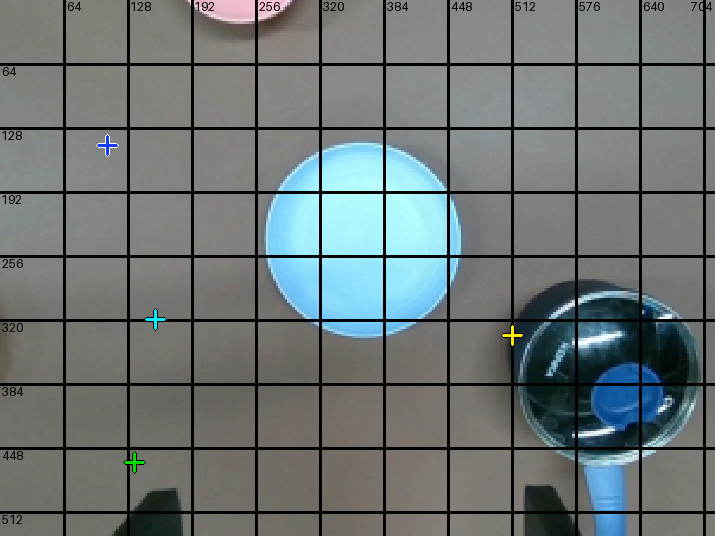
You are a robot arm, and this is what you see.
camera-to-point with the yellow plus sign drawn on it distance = 608 mm
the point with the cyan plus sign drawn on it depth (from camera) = 648 mm
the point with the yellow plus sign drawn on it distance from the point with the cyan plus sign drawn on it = 387 mm
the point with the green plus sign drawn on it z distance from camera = 673 mm
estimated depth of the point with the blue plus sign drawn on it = 625 mm
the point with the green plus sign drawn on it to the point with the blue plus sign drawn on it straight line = 354 mm
